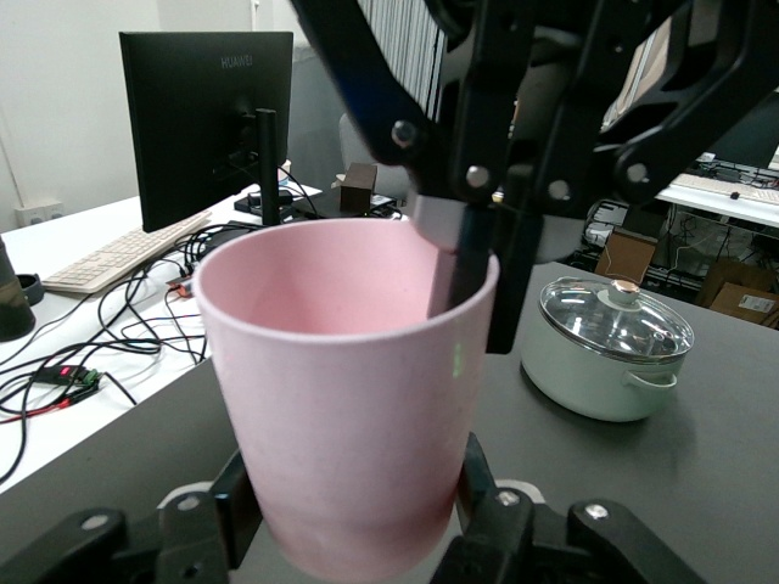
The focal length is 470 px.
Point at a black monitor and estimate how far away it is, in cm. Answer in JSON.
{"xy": [199, 85], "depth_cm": 83.0}
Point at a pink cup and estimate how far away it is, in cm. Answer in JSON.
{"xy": [349, 389], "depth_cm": 8.6}
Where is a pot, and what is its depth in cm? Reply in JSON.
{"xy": [604, 347], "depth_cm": 67.2}
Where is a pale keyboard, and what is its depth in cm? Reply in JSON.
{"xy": [104, 267], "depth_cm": 95.7}
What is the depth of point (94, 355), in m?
0.761
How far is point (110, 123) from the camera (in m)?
2.212
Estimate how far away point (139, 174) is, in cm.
77.5
